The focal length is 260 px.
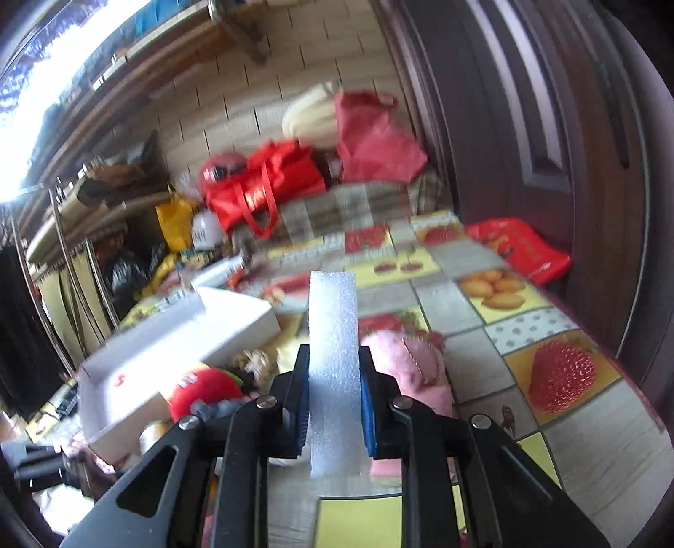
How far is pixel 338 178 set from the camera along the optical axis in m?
0.89

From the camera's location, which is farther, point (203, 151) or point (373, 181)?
point (203, 151)

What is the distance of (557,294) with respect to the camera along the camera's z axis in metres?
0.48

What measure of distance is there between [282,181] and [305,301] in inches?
19.16

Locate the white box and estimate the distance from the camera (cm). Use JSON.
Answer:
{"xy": [177, 337], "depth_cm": 38.7}

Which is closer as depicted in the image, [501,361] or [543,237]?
[501,361]

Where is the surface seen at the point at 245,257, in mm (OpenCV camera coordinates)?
(-207, -65, 580)

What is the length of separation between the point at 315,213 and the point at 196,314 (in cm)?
48.7

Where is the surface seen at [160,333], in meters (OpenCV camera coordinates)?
(-0.331, 0.091, 0.408)

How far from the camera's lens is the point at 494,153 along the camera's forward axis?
62.4 centimetres

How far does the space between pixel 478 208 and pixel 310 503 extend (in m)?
0.84

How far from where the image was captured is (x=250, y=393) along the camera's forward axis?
240mm

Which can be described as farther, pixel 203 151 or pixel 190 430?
pixel 203 151

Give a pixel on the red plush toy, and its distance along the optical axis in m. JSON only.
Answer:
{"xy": [202, 387], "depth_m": 0.172}

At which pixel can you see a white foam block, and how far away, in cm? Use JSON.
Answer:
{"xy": [335, 362], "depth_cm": 10.4}

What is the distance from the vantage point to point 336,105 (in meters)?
0.65

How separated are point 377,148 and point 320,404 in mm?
741

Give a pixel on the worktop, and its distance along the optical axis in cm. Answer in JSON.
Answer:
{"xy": [527, 329], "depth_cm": 20.5}

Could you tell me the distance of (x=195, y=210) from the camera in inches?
38.46

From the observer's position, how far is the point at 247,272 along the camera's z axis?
0.61 meters

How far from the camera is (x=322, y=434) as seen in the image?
0.304 ft
